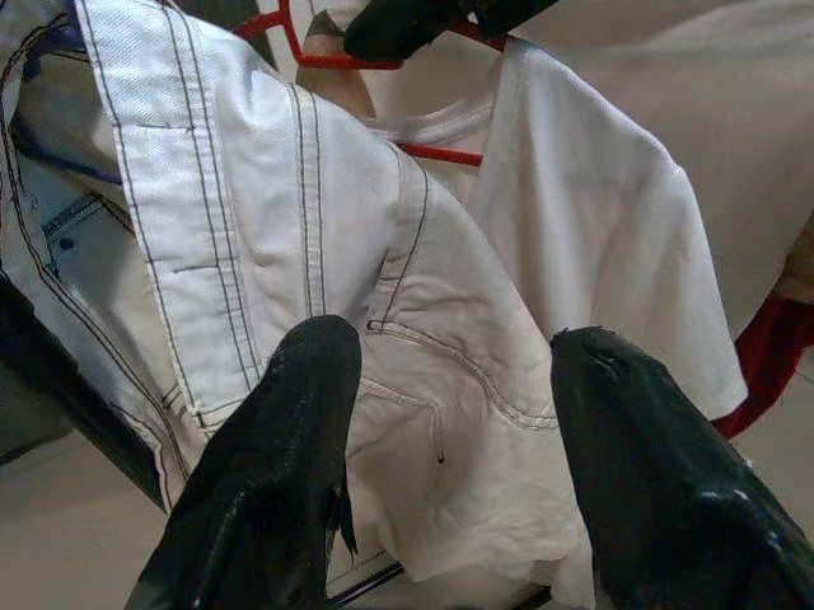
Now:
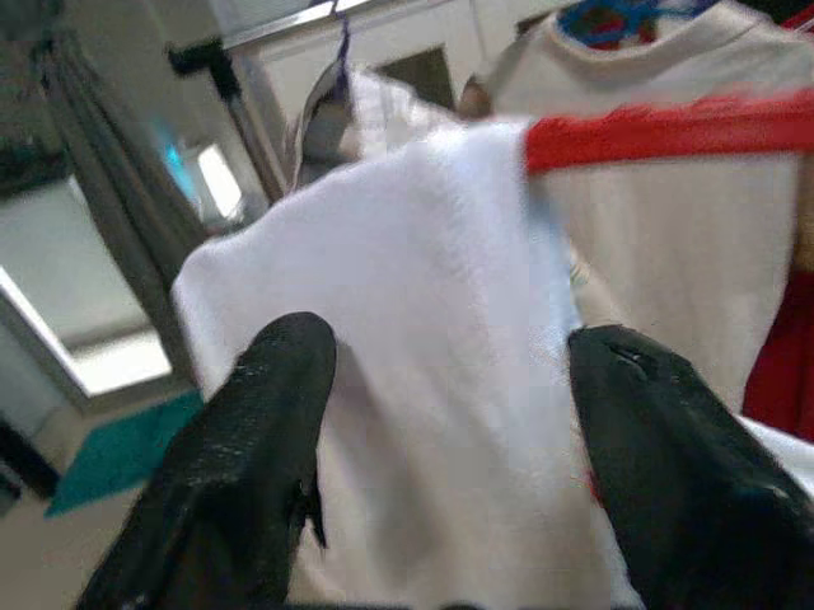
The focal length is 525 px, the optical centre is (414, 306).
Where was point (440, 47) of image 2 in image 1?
out of view
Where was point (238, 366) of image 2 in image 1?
on the gripper
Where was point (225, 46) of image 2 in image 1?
out of view
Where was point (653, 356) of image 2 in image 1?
on the gripper
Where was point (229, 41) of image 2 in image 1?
out of view
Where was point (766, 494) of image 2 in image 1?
on the gripper
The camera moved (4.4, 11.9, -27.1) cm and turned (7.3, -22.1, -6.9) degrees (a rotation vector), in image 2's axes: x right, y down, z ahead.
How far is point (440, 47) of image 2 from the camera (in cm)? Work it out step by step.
Match in image 1: out of view, so can't triangulate
Depth by eye ≈ 88.6 cm
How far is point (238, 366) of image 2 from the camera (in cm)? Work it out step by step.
Match in image 1: it moves with the camera, so can't triangulate
Depth by eye ≈ 8.6 cm
